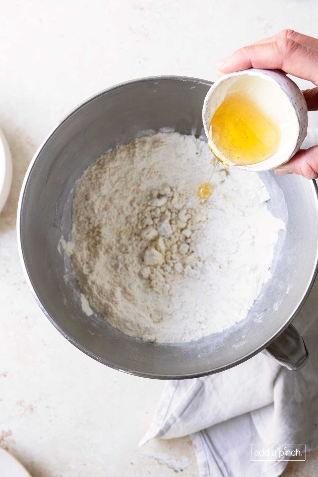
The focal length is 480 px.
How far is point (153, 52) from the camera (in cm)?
43.9
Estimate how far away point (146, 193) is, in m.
0.435
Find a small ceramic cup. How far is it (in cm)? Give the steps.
Location: (268, 101)
Edge pixels: (220, 78), (303, 139)
Apparent span = sqrt((303 - 220)^2 + (139 - 78)^2) = 103 px
Physical span ≈ 6.5 cm
Distance = focal length * physical span / apparent span = 480 * 6.5 / 103 = 30.3 cm
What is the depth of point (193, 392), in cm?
42.6
